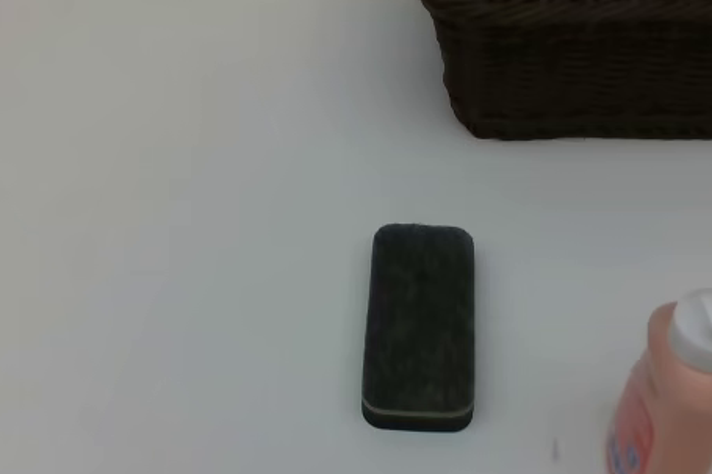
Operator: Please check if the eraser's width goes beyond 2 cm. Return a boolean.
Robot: True
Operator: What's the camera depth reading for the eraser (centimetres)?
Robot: 37.8 cm
